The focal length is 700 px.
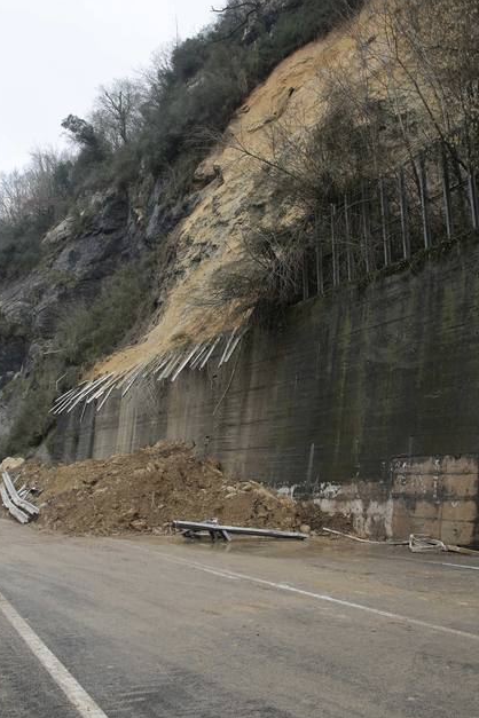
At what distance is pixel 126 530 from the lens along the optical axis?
16.3 meters

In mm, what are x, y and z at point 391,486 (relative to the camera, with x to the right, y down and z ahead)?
(2880, 2412, 13573)

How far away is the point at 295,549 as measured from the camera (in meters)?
12.7

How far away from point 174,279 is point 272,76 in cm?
1100

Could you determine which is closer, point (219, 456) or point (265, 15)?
point (219, 456)

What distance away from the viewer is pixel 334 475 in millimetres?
15203

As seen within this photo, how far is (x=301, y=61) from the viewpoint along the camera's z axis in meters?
31.0

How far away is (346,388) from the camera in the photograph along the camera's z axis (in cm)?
1546

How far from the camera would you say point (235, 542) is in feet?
45.7

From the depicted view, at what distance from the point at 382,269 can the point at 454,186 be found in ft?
8.37

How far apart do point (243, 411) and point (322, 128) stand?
7978 millimetres

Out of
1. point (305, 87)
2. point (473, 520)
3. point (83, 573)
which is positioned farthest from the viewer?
point (305, 87)

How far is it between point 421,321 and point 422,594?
729cm

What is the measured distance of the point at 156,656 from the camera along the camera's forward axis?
205 inches

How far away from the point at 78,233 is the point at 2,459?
16430 mm

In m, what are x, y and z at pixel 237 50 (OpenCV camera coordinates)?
(-0.09, -16.45, 36.43)

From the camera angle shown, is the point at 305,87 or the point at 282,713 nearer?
the point at 282,713

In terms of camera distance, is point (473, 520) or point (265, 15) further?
point (265, 15)

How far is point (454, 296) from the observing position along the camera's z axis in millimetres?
13334

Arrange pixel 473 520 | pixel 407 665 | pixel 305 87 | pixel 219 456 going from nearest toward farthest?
1. pixel 407 665
2. pixel 473 520
3. pixel 219 456
4. pixel 305 87

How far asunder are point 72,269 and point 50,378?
9789 millimetres

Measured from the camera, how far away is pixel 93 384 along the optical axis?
30.8 meters

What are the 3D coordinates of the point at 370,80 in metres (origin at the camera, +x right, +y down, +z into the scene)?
(4.10, -8.73, 21.68)
